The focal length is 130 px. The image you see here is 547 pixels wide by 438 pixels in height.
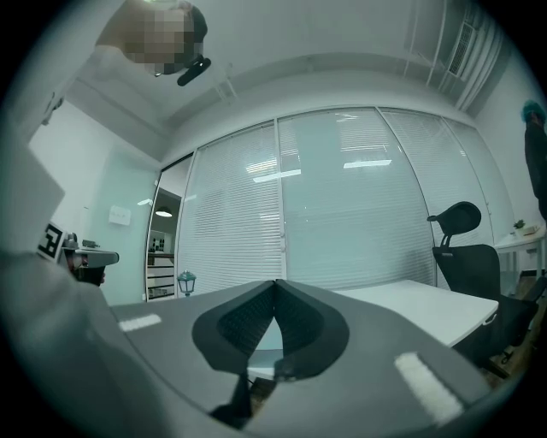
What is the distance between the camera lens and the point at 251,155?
1.118 m

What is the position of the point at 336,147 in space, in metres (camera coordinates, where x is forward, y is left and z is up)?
(0.880, -0.473, 0.542)

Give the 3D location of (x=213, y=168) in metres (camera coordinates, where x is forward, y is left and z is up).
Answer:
(1.235, 0.654, 0.516)

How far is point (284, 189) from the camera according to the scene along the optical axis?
92.8 centimetres

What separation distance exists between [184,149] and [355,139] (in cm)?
207.7

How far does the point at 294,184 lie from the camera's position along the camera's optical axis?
91.4 centimetres

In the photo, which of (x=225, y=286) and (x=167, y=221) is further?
(x=167, y=221)

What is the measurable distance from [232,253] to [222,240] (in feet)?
0.468

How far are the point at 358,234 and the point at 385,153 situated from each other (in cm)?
68.2

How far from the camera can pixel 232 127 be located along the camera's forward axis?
4.219 ft

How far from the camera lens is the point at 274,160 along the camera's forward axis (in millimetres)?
1021

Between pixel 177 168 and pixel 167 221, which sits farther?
pixel 167 221

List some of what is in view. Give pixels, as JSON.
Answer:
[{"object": "tabletop", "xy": [411, 304]}]

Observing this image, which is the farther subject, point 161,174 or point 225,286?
point 161,174

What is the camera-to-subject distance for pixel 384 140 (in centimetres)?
77.0

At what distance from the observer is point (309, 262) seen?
0.770 metres

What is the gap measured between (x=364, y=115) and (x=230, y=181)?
4.579 feet

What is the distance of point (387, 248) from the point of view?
2.093ft
